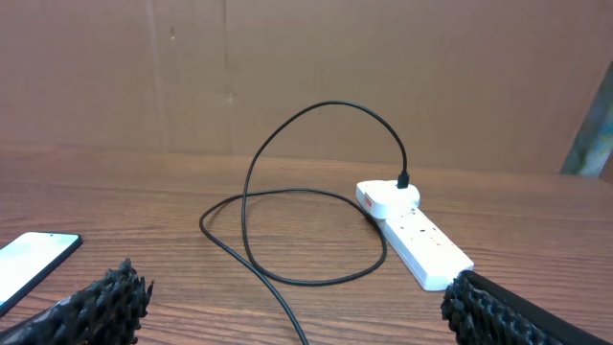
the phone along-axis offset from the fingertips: 20.8 cm.
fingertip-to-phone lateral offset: 30.6 cm left.
